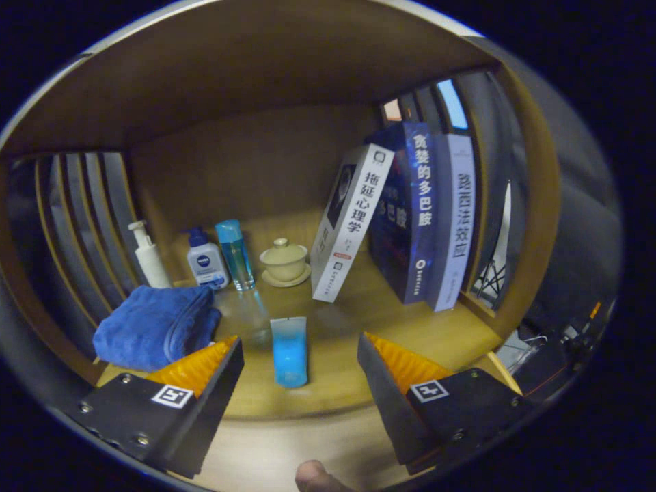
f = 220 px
Out of the surface at (x=320, y=268) and the surface at (x=368, y=368), closest to the camera is the surface at (x=368, y=368).
Out of the surface at (x=234, y=135) and the surface at (x=284, y=362), closest to the camera is the surface at (x=284, y=362).
Out of the surface at (x=290, y=152) and the surface at (x=223, y=106), closest to the camera is the surface at (x=223, y=106).
Judging by eye, the surface at (x=288, y=89) is 257mm from the camera.
The real-world distance between the surface at (x=290, y=152) and the surface at (x=320, y=268) is approximately 249mm.
The surface at (x=368, y=368) lies at a distance from the surface at (x=223, y=106) of about 422mm.
The surface at (x=234, y=135) and the surface at (x=284, y=362) are 414mm apart.
